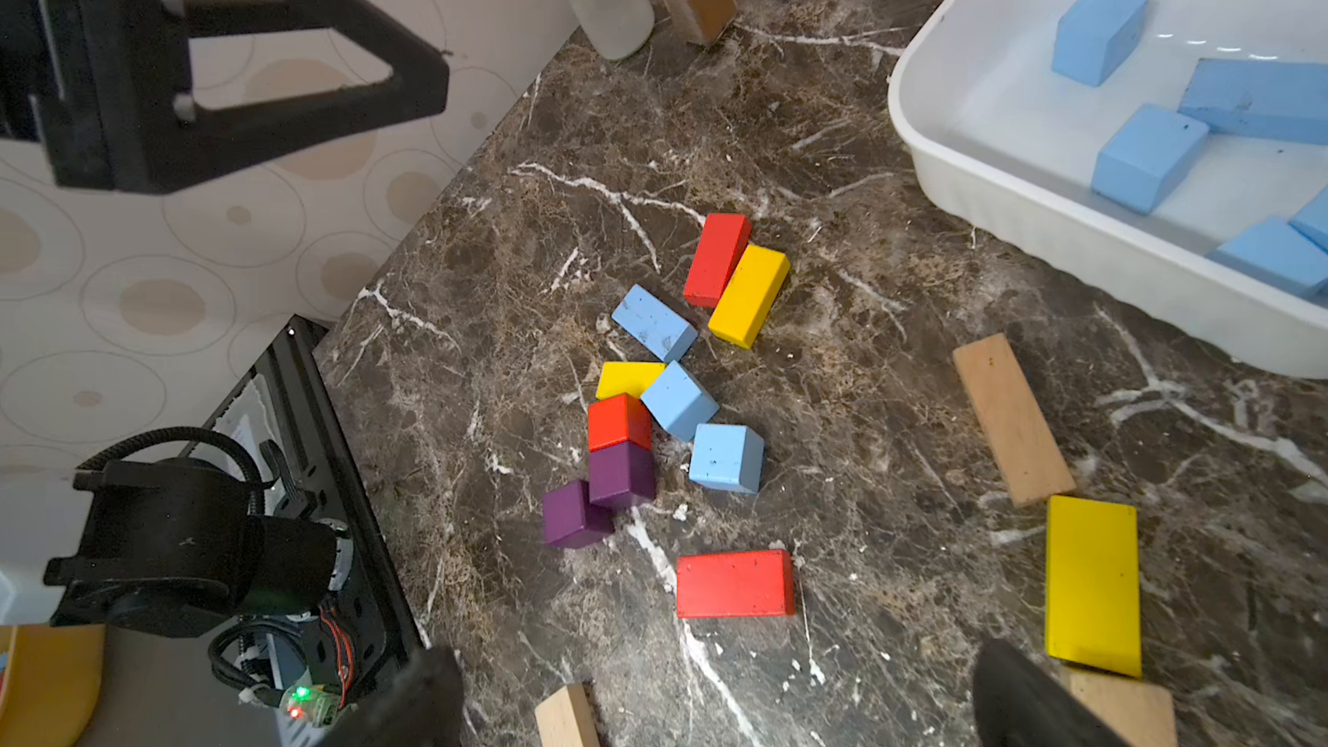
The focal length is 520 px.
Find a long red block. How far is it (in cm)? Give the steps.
Pixel: (736, 582)
Opposite edges: (676, 586), (792, 582)
Size in the image = √((792 − 676)² + (586 − 582)²) = 116 px
Actual size ≈ 6.2 cm
Distance = focal length × actual size / size in the image = 520 × 6.2 / 116 = 27.8 cm
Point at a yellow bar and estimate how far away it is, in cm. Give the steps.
Pixel: (762, 268)
Opposite edges: (727, 341), (770, 249)
Size in the image = √((770 − 727)² + (341 − 249)²) = 102 px
Actual size ≈ 6.2 cm
Distance = focal length × actual size / size in the image = 520 × 6.2 / 102 = 31.6 cm
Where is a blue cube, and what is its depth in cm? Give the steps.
Pixel: (1099, 28)
Opposite edges: (1059, 21), (1135, 46)
Size in the image = √((1135 − 1059)² + (46 − 21)²) = 80 px
Actual size ≈ 4.3 cm
Distance = focal length × actual size / size in the image = 520 × 4.3 / 80 = 27.9 cm
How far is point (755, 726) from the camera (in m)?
0.256
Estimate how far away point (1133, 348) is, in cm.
24.5
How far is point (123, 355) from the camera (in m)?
0.509
